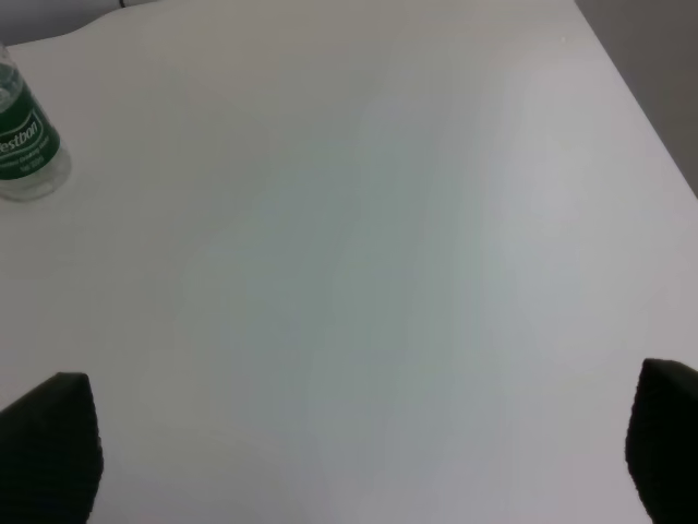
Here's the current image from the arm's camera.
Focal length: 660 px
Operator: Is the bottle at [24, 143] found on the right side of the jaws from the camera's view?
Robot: No
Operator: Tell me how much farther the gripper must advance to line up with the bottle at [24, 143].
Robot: 281 millimeters
